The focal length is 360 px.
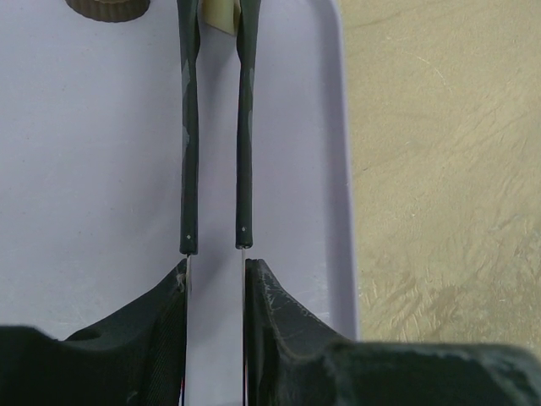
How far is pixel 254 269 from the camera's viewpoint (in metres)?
0.138

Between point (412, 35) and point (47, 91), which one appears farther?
point (412, 35)

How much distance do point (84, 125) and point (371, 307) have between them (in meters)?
0.166

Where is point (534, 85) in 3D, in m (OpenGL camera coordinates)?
(0.163, 0.073, -0.235)

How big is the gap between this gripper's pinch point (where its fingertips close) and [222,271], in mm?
22

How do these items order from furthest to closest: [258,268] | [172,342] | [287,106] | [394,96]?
[394,96]
[287,106]
[258,268]
[172,342]

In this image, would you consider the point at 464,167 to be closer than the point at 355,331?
No

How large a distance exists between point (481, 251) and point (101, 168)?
21.0cm

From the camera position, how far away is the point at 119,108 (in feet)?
0.516

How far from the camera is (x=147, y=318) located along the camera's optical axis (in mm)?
84

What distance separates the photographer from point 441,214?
21.0 cm

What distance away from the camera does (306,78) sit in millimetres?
185

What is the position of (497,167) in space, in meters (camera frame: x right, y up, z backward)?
(0.134, 0.021, -0.223)

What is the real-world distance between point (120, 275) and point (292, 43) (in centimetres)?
13.9

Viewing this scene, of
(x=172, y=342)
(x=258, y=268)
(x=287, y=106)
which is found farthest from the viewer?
(x=287, y=106)

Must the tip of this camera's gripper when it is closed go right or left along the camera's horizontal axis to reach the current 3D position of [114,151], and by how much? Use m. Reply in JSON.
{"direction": "left", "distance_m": 0.051}

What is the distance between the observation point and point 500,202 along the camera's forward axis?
0.223 m

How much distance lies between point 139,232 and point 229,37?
0.101m

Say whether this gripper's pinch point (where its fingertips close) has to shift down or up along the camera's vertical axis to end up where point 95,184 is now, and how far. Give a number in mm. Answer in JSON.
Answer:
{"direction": "up", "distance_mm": 34}

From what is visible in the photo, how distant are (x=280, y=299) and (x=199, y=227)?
73 mm

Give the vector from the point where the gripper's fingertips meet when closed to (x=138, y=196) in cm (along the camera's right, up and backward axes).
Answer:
(-4.1, 2.9, -1.2)

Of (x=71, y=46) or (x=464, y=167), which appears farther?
(x=464, y=167)

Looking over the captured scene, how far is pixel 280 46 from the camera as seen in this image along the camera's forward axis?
18.2 cm

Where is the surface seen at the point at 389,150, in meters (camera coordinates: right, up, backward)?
(0.064, 0.028, -0.201)

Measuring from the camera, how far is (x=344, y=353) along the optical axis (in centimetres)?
3.7

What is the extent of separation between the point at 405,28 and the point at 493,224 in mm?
124

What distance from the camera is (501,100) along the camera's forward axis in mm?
226
